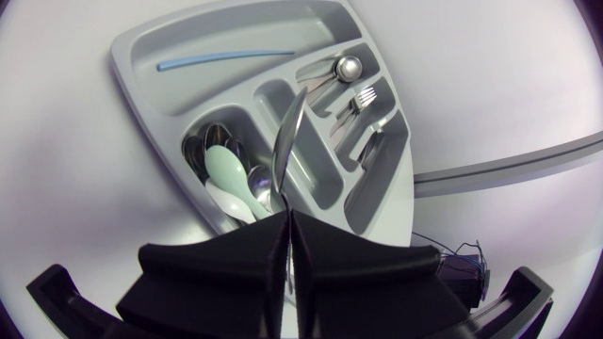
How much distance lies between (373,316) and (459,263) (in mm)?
987

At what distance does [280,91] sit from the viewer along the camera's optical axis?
0.609ft

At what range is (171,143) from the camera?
0.118 metres

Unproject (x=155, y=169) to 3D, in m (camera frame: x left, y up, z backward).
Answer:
(0.102, -0.008, -0.136)

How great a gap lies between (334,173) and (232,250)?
0.171 m

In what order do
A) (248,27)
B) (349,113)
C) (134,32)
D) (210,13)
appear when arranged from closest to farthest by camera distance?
1. (134,32)
2. (210,13)
3. (248,27)
4. (349,113)

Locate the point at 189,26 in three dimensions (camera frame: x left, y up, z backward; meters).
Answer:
(0.086, 0.111, -0.140)

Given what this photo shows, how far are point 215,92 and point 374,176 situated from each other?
0.243m

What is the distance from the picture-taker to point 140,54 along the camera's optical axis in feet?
0.397

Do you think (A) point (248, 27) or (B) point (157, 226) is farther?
(A) point (248, 27)

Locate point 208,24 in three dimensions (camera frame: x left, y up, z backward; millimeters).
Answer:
(77, 122, -157)

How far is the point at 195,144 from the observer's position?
139 mm

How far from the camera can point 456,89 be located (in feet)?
1.620

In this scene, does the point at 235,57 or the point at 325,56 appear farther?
the point at 325,56

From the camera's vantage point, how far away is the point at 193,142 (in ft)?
0.448

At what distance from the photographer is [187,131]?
12.6 centimetres

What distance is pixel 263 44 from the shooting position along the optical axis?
0.228m

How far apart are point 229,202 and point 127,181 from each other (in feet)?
0.261

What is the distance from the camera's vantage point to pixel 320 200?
8.09 inches

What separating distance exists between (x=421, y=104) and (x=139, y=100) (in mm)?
728

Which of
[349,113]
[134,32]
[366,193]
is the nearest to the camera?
[134,32]

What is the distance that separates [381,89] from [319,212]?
0.888 ft

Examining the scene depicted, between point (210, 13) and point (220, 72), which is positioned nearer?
point (210, 13)
